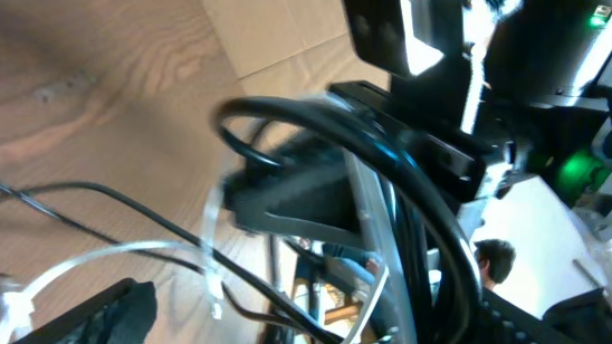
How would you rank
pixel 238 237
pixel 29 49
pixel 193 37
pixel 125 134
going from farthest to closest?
pixel 193 37 → pixel 238 237 → pixel 125 134 → pixel 29 49

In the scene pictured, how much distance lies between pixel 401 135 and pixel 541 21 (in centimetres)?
9.1

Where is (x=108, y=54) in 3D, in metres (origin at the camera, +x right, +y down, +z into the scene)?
(-0.235, -0.140, 0.426)

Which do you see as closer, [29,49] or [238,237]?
[29,49]

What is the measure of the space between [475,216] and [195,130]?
49.1 cm

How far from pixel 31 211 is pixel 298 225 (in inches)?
9.43

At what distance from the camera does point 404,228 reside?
4.10 inches

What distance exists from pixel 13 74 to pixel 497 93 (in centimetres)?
36.6

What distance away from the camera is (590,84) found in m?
0.187

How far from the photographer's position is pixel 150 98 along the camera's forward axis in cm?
48.0

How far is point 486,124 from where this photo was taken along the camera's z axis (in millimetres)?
190

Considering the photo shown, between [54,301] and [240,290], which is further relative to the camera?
[240,290]

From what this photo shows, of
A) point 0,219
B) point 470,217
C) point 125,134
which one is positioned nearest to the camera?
point 470,217

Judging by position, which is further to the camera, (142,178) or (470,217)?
(142,178)

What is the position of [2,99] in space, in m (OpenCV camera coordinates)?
(-0.241, -0.057, 0.281)

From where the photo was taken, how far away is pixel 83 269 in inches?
11.86

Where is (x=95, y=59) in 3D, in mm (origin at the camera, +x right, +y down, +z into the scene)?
(-237, -126, 400)

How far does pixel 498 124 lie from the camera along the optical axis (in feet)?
0.638

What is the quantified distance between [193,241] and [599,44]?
0.438 meters

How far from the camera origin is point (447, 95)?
16.1cm

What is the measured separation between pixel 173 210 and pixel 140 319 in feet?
1.233

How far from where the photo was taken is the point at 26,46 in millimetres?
318

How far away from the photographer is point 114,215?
355mm
